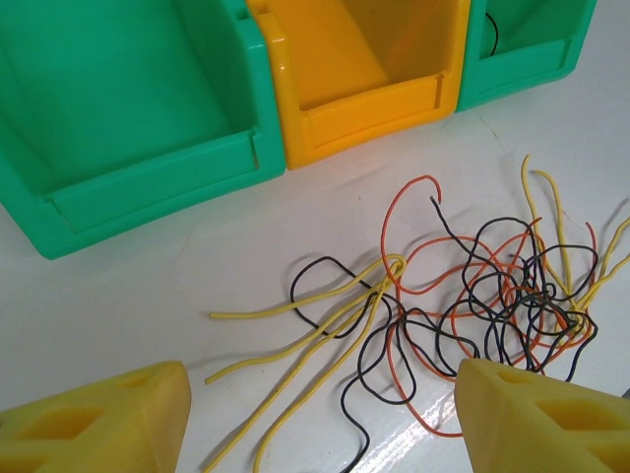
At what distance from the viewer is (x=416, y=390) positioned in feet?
0.724

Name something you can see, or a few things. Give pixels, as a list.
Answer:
- cables (463, 296)

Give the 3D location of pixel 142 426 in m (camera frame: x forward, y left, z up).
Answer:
(0.071, 0.032, -0.035)

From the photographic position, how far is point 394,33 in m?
0.255

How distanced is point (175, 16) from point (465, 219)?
0.763 feet

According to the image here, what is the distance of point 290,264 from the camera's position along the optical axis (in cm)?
22.4

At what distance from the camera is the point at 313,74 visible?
0.859 feet

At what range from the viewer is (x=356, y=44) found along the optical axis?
0.279 meters

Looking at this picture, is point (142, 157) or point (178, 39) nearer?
point (142, 157)

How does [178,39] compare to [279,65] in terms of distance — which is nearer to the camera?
[279,65]

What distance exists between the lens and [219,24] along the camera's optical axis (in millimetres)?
182

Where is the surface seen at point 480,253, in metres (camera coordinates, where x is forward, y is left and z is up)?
(0.258, -0.110, -0.012)

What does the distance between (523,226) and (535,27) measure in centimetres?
15.5

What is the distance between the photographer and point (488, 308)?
0.745ft

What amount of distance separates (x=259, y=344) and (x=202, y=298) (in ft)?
0.129

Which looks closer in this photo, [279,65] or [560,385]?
[560,385]

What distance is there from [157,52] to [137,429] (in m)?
0.234

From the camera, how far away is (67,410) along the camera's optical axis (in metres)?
0.071
